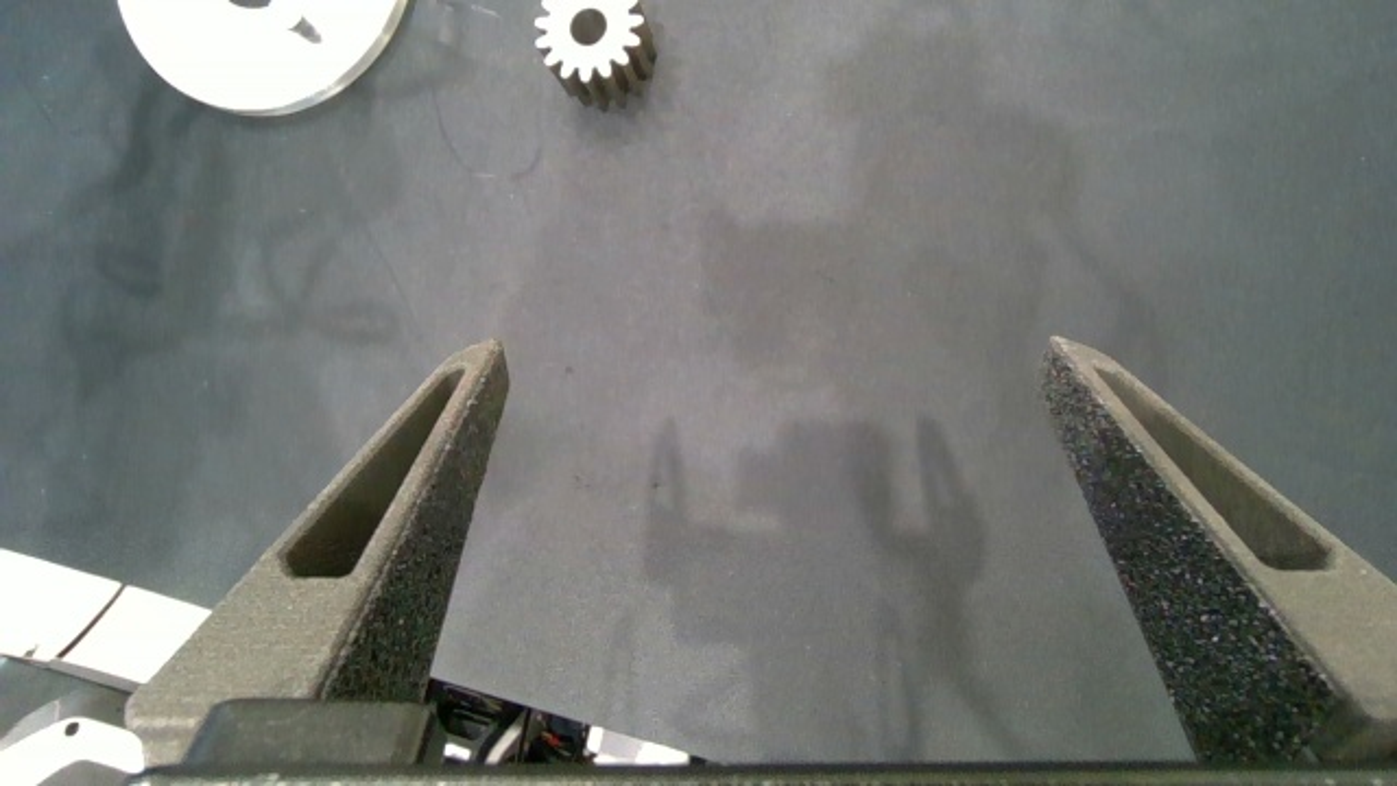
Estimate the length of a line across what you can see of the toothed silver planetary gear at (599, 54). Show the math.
Physical span ≈ 4.3 cm
Edge pixels: (544, 54), (655, 54)
Apparent span = 655 - 544 = 111 px
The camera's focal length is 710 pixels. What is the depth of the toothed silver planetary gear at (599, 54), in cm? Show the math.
Distance from the camera = focal length × physical span / apparent span = 710 × 4.3 / 111 = 27.5 cm
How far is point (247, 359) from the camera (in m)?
0.311
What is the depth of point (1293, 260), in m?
0.256
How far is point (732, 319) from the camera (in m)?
0.283
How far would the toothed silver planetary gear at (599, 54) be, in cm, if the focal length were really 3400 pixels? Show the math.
Distance from the camera = focal length × physical span / apparent span = 3400 × 4.3 / 111 = 131.7 cm
